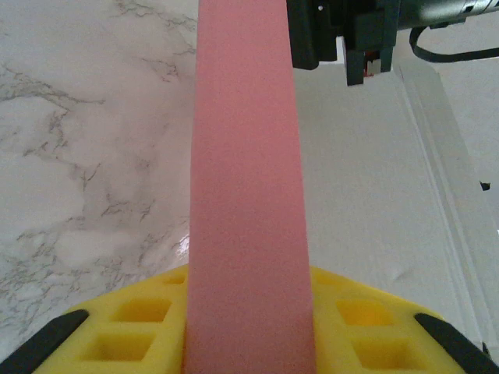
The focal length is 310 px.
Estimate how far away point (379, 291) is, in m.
0.073
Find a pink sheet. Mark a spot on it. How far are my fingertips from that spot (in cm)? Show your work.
Where the fingertips would meet: at (251, 280), depth: about 9.5 cm
Pink sheet: at (250, 305), depth: about 6.2 cm
Forward = object depth - fingertip depth = 6.2 - 9.5 = -3.3 cm
Right of the fingertips: about -0.1 cm
Down from the fingertips: about -0.5 cm
Distance = sqrt(forward^2 + right^2 + down^2) = sqrt((-3.3)^2 + (-0.1)^2 + (-0.5)^2) = 3.3 cm
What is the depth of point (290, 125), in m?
0.075
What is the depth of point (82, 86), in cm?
17.0
